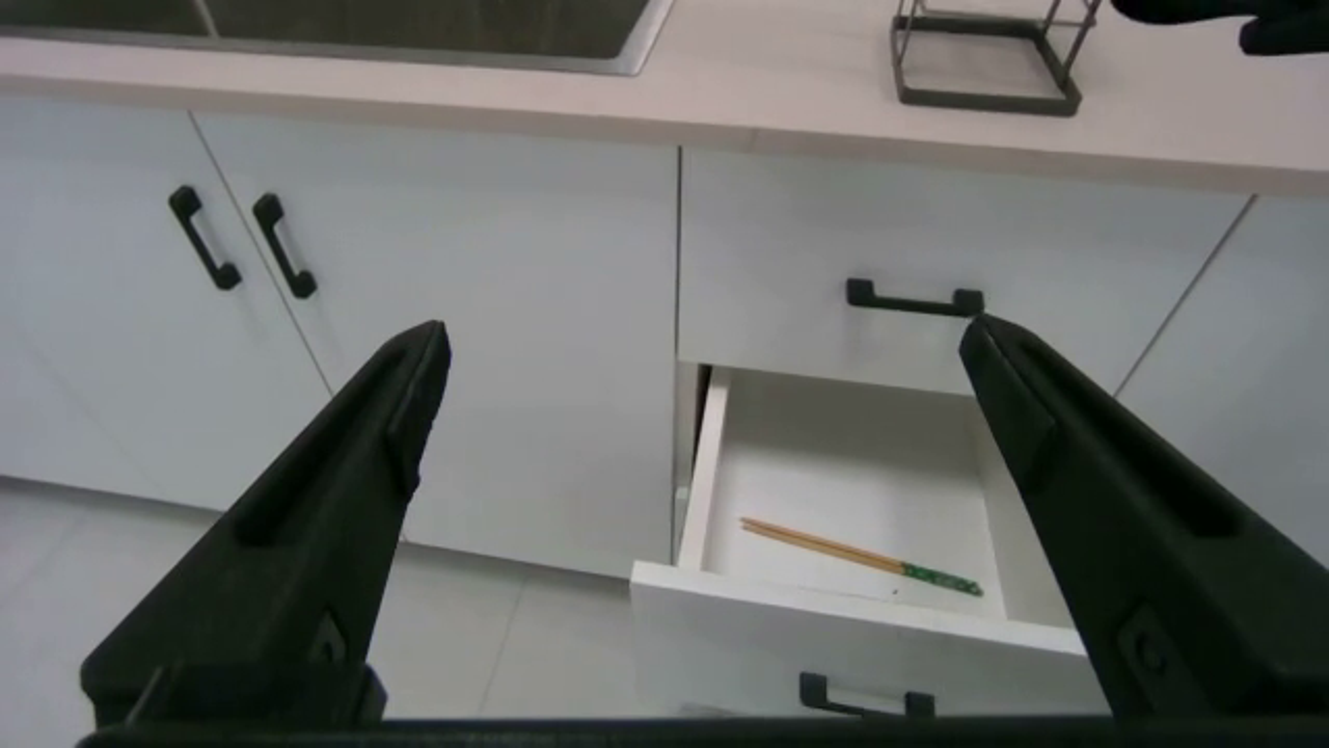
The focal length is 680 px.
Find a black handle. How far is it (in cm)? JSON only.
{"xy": [270, 215], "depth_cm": 57.8}
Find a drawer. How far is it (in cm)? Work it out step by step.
Position in the image: (1076, 252)
Edge pixels: (681, 257), (1178, 300)
Size in pixels = √((1178 − 681)² + (300 − 257)²) = 499 px
Actual size ≈ 37.8 cm
Distance = focal length × actual size ÷ size in pixels = 680 × 37.8 ÷ 499 = 51.5 cm
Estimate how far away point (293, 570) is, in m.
0.075
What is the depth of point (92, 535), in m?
1.109
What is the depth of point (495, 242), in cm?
57.1
